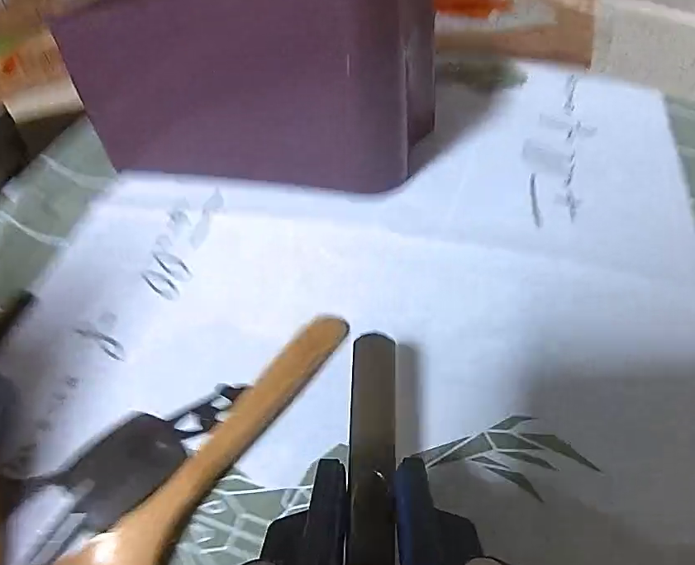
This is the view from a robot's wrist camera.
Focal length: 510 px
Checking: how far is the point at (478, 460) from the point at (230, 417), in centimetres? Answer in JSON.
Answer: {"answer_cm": 7.8}
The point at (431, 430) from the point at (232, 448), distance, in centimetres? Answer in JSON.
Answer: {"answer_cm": 6.1}
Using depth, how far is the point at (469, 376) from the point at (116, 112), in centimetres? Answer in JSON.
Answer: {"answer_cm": 22.1}
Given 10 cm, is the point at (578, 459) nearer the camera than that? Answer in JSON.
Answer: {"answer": false}
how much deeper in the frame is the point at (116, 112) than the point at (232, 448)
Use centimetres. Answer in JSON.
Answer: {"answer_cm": 9.6}
